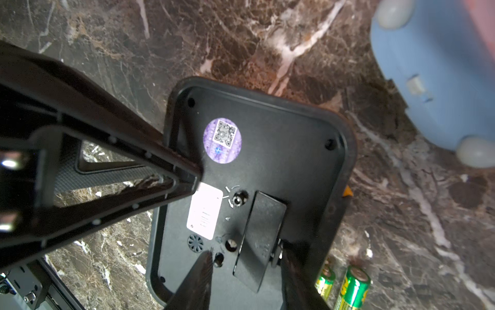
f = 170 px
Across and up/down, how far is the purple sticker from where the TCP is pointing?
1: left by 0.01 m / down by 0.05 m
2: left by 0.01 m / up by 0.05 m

2

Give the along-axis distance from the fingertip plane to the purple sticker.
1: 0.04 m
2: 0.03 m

2

